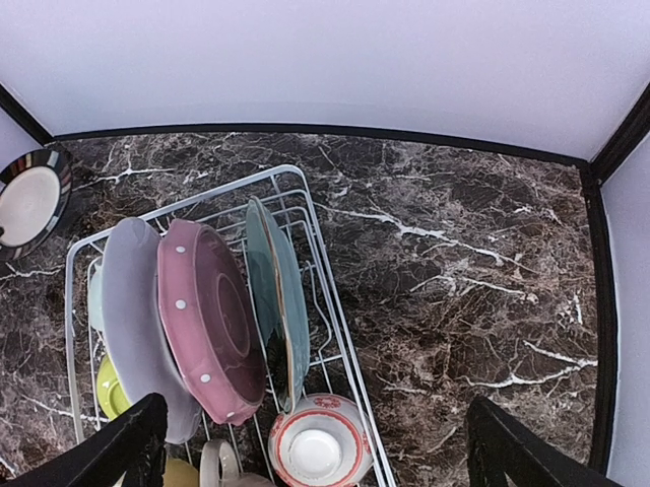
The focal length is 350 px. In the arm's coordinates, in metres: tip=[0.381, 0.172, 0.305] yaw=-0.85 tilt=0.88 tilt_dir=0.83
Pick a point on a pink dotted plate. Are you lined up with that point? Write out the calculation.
Pink dotted plate: pixel (206, 311)
Going straight down, the gripper lands at: (349, 401)
Gap right in the image ≈ -0.095 m
Gap up in the image ≈ 0.063 m
Image right, in the arm's axes = (cos(yaw), sin(yaw)) = (cos(-0.85), sin(-0.85)) = (0.660, -0.751)
Image up, in the arm's axes = (-sin(yaw), cos(yaw)) = (0.751, 0.660)
Move = gap right × image right + gap up × image up = -0.095 × (0.660, -0.751) + 0.063 × (0.751, 0.660) = (-0.015, 0.113) m
Target = tip + move = (0.381, 0.172) + (-0.015, 0.113) = (0.366, 0.285) m
Distance to move = √((-0.015)² + 0.113²) = 0.114 m
Lined up (within 0.02 m)? 0.114 ≥ 0.02, so no
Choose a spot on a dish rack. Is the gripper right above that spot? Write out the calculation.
Dish rack: pixel (280, 187)
Going straight down, the gripper lands at: (349, 401)
Gap right in the image ≈ -0.088 m
Gap up in the image ≈ 0.282 m
Image right, in the arm's axes = (cos(yaw), sin(yaw)) = (cos(-0.85), sin(-0.85)) = (0.660, -0.751)
Image up, in the arm's axes = (-sin(yaw), cos(yaw)) = (0.751, 0.660)
Move = gap right × image right + gap up × image up = -0.088 × (0.660, -0.751) + 0.282 × (0.751, 0.660) = (0.154, 0.252) m
Target = tip + move = (0.381, 0.172) + (0.154, 0.252) = (0.535, 0.424) m
Distance to move = √(0.154² + 0.252²) = 0.295 m
Lined up (within 0.02 m)? 0.295 ≥ 0.02, so no
